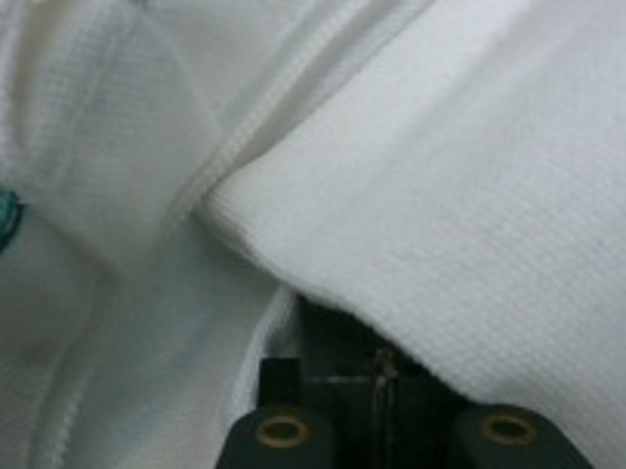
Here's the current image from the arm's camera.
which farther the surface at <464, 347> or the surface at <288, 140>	surface at <288, 140>
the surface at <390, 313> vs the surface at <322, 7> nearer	surface at <390, 313>
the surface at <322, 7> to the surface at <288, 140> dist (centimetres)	2.9
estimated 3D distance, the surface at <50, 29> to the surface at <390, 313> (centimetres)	6.2
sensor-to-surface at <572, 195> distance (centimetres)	9.2
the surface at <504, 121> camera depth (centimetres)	10.2
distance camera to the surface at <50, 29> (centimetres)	9.6
